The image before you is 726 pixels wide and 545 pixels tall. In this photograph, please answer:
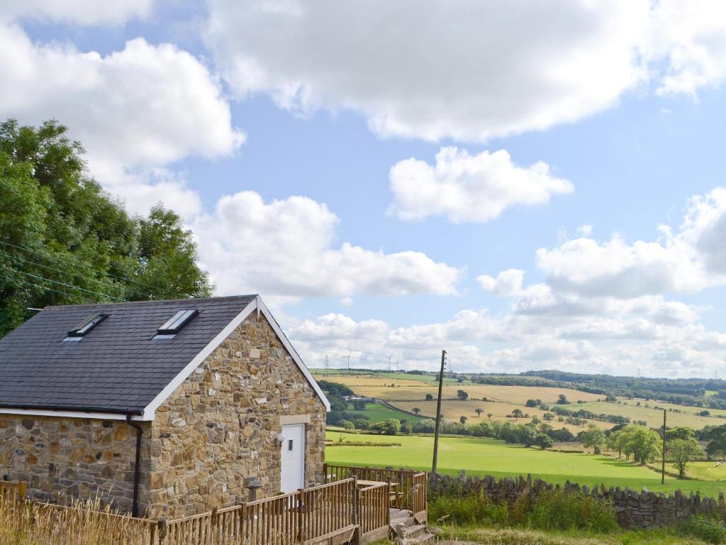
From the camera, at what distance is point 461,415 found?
196ft

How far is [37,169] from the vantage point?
3388cm

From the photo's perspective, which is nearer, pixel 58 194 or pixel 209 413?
pixel 209 413

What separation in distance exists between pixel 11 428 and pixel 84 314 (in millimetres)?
4755

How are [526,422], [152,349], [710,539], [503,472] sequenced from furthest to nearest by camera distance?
[526,422] → [503,472] → [710,539] → [152,349]

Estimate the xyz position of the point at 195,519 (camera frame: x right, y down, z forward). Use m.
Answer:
(-2.83, 4.17, 10.56)

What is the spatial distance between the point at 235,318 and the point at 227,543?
5.56m

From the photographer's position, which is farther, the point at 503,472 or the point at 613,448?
the point at 613,448

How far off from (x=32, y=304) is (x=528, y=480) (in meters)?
20.4

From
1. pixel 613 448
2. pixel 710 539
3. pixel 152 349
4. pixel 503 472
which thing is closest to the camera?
pixel 152 349

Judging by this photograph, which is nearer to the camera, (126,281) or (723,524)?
(723,524)

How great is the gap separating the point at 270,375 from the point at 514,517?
29.2 ft

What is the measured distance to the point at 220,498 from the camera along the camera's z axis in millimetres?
13406

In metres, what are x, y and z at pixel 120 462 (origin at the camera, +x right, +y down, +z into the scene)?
(-4.66, 3.64, 12.02)

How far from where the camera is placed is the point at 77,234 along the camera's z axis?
31.0 metres

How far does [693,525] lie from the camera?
17.5m

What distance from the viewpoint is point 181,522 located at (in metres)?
10.1

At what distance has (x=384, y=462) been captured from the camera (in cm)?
3347

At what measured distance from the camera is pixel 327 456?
35.1m

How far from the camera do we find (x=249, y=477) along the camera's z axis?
46.8 feet

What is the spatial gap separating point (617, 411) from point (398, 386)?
2401 centimetres

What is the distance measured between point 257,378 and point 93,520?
7.08 meters

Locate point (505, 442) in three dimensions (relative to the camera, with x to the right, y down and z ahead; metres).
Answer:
(11.12, 13.22, 48.78)
